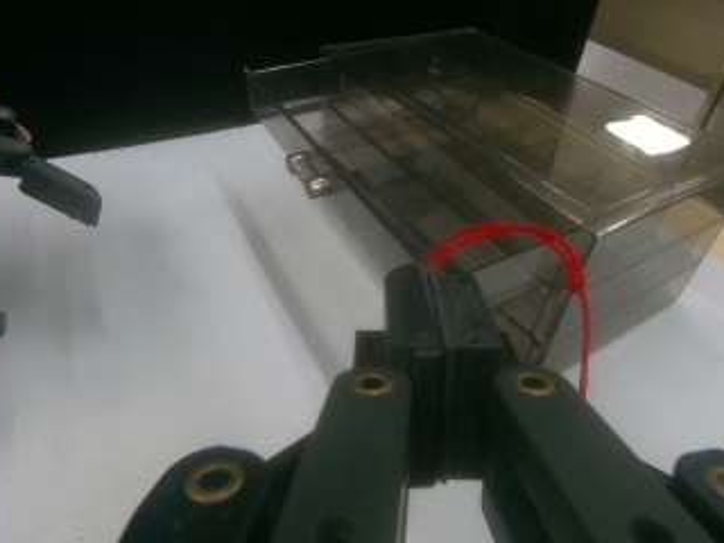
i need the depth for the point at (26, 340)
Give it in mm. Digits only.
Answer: 276
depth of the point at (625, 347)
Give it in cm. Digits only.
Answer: 27.9
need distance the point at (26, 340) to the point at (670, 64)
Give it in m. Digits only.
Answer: 1.753
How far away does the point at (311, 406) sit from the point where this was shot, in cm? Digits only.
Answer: 25.0
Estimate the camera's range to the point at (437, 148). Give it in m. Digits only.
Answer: 0.263
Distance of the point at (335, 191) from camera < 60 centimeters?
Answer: Yes
